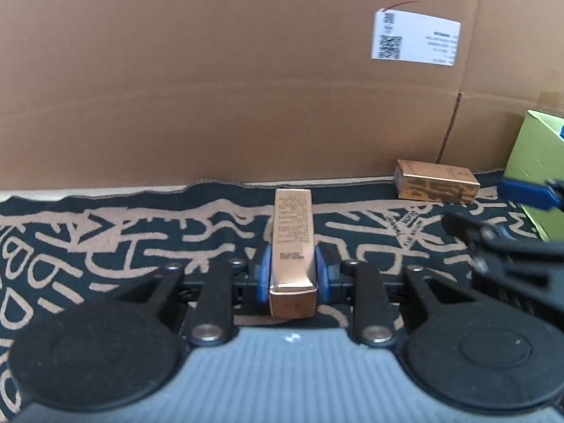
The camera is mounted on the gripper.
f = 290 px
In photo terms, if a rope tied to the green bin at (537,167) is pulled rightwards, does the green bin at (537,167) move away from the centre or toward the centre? Away from the centre
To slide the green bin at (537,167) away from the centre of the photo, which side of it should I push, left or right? Left
